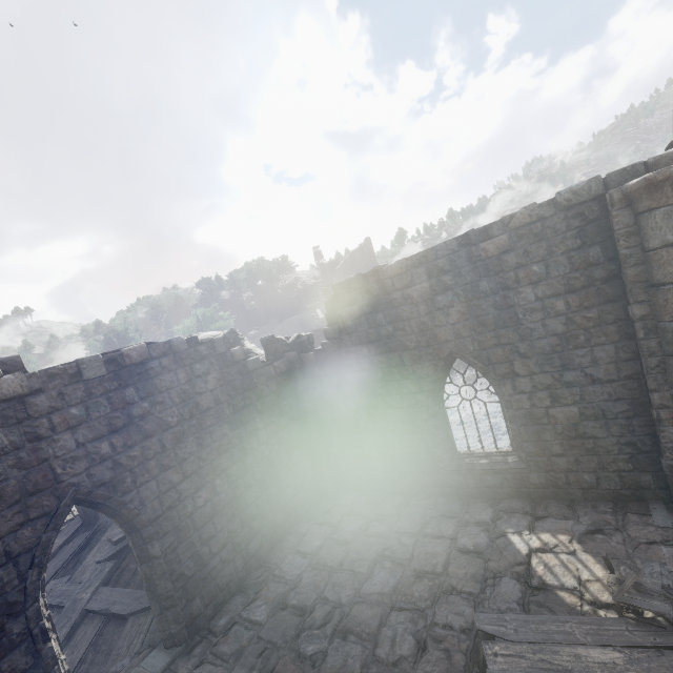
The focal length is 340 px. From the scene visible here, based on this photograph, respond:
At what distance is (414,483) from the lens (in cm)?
1021

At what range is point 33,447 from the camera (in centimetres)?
596

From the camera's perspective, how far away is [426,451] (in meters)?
9.78

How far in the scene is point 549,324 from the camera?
7484mm

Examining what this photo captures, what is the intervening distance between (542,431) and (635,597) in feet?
11.5

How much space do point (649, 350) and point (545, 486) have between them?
3.99m

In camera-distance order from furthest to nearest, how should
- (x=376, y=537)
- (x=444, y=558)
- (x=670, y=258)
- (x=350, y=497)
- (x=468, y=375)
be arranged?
(x=468, y=375) > (x=350, y=497) > (x=376, y=537) > (x=444, y=558) > (x=670, y=258)

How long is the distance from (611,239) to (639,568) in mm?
6082

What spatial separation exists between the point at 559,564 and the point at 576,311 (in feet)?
16.7

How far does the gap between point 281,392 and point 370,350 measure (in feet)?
11.0

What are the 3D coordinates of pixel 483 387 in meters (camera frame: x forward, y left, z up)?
(28.56, -12.45, -4.33)

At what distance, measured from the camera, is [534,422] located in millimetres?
8102

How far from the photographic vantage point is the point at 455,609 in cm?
638

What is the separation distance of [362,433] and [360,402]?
1.07 metres

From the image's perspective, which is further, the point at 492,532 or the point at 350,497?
the point at 350,497

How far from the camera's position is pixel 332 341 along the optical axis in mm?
10625

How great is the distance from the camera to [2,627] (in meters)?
5.21

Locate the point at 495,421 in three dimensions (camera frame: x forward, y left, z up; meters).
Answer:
(24.64, -11.67, -6.20)

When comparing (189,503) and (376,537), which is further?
(376,537)

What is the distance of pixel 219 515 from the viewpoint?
336 inches

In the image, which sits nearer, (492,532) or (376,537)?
(492,532)

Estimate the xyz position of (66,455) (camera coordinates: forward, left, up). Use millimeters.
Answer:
(6297, 5047, -2233)

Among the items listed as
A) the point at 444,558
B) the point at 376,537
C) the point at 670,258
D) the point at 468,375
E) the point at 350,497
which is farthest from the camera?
the point at 468,375
